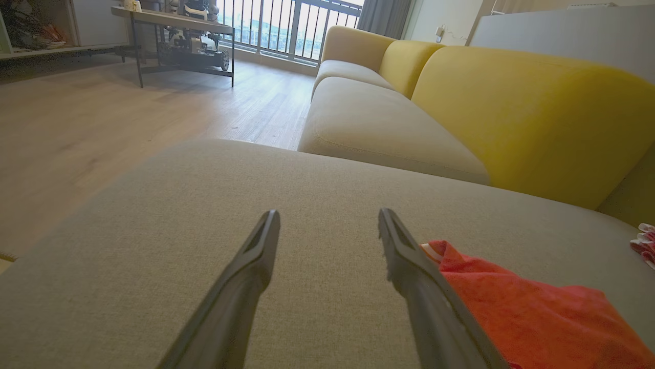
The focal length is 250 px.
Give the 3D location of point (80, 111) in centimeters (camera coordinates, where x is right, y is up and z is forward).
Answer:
(-128.7, 43.9, 124.0)

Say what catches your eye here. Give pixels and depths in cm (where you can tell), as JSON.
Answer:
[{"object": "low table", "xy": [174, 31]}, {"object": "garment", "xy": [537, 318], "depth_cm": 19.7}]

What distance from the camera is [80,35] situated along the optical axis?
5.594ft

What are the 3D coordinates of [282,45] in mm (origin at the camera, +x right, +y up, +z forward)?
(-662, 2179, 3588)

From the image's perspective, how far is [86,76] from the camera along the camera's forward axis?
65.42 inches

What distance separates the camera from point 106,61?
2088mm

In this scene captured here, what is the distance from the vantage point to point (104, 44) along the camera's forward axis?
75.68 inches

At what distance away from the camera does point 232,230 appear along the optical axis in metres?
0.265

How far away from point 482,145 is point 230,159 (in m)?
0.838

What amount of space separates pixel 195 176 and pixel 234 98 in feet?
5.978

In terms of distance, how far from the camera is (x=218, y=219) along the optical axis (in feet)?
0.907

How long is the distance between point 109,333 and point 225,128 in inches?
55.96

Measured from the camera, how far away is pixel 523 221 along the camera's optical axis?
40.4 cm

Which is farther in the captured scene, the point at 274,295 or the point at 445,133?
the point at 445,133

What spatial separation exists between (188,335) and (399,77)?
2.155 metres

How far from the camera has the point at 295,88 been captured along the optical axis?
2654mm

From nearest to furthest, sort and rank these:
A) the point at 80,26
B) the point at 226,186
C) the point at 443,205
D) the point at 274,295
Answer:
the point at 274,295 < the point at 226,186 < the point at 443,205 < the point at 80,26

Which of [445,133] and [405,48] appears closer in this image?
[445,133]
